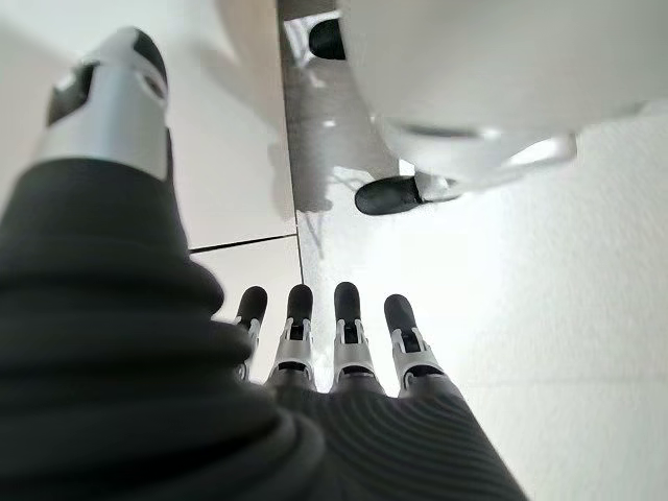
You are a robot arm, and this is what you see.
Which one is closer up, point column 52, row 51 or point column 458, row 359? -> Point column 52, row 51 is the nearer one.
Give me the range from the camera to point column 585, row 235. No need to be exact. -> It's about 55 centimeters away.
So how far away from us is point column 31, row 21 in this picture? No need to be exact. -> I'd say 15 centimeters.
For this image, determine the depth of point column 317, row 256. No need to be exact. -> Its depth is about 58 centimeters.
